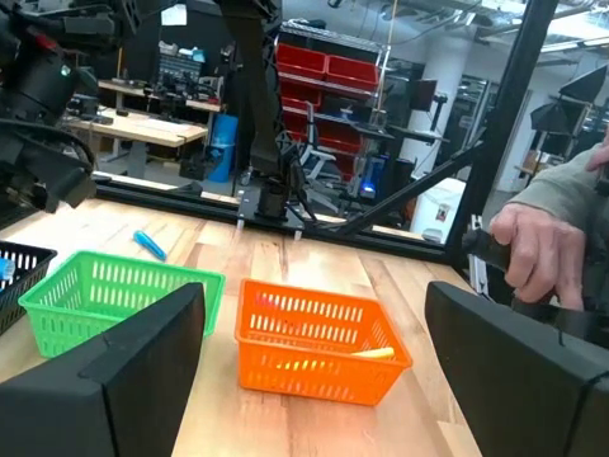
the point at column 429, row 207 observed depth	3.391 m
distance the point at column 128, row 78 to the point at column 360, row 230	3.602 m
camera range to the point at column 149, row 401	0.070 m
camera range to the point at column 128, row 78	3.665 m
